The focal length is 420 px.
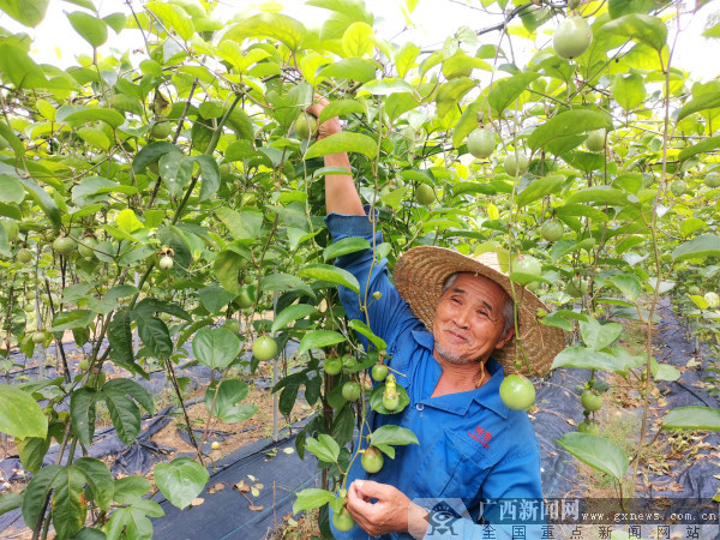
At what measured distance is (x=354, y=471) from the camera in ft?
4.42

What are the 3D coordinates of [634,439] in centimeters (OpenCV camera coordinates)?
(252, 156, 385)

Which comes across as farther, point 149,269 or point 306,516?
point 306,516

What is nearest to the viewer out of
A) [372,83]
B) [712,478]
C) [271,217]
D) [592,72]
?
[372,83]

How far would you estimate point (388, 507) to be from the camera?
3.49 feet

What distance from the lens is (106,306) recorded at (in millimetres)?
1074

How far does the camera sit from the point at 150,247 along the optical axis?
1.10 metres

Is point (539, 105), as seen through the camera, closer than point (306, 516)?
Yes

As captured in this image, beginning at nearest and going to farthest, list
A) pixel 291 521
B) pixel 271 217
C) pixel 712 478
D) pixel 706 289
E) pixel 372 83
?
pixel 372 83
pixel 271 217
pixel 291 521
pixel 712 478
pixel 706 289

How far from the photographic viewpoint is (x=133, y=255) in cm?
107

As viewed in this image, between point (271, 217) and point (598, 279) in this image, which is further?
point (271, 217)

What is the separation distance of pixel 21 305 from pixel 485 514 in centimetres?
401

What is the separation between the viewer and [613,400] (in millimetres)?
4707

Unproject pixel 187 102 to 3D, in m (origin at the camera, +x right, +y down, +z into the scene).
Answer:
(-0.48, -0.46, 1.16)

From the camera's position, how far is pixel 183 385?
5.99ft

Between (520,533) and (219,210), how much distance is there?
1.11m

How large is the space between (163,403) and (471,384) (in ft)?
12.8

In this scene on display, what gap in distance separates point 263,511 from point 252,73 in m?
2.74

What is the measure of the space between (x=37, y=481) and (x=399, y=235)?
4.33ft

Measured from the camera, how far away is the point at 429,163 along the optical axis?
2.12 m

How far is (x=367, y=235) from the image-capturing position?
1285 millimetres

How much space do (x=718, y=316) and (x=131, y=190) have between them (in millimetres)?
1886

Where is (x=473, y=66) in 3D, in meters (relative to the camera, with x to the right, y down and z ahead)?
(0.22, -0.40, 0.82)
